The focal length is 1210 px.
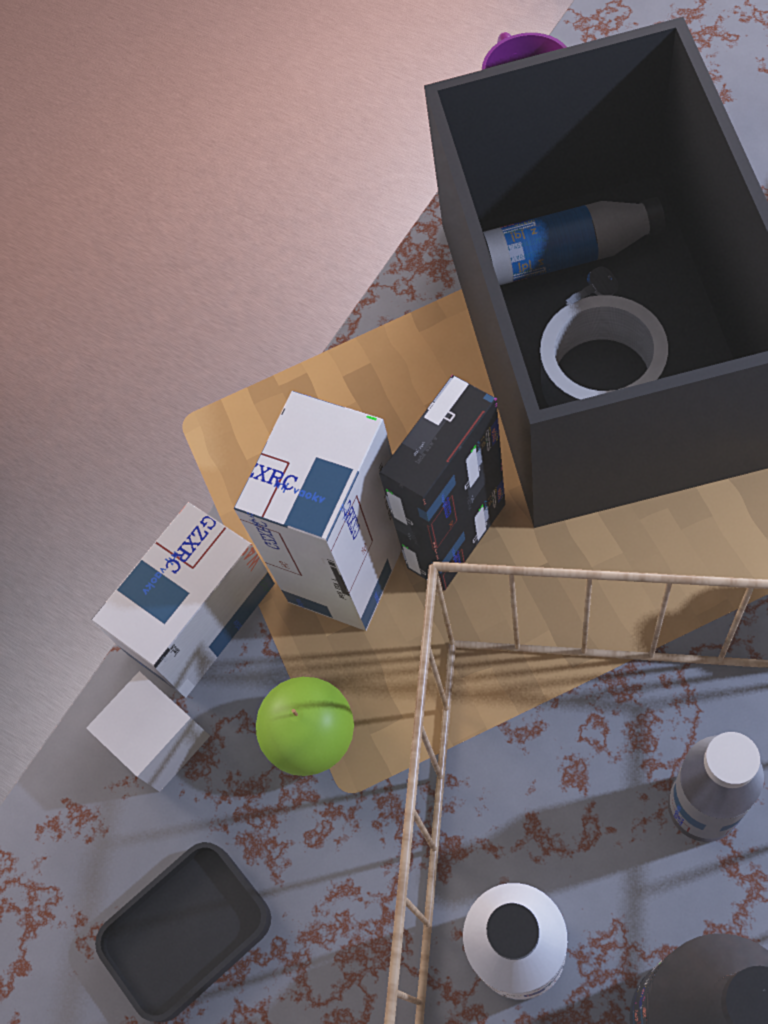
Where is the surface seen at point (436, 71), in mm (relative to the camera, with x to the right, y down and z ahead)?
(103, -861, 2361)

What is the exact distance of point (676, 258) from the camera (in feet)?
3.323

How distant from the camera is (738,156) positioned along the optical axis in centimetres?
84.4

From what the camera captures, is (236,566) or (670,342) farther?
(670,342)

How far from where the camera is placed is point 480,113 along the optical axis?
93.5 centimetres

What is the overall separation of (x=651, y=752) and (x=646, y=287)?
15.31 inches

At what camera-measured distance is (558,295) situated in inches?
39.87

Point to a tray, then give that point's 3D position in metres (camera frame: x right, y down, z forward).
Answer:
(182, 932), at (-0.140, 0.292, 0.840)

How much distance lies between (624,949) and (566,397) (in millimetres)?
399

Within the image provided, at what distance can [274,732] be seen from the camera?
831mm

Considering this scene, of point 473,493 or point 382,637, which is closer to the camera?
point 473,493

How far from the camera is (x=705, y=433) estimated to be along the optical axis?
2.784 feet

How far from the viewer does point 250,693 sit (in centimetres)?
90.8

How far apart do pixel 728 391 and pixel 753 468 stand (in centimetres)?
14.3

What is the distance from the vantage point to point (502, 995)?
796mm

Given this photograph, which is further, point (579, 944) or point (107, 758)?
point (107, 758)

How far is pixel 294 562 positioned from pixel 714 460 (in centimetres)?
32.1

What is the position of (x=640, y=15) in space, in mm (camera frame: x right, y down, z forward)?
(240, -465, 1131)
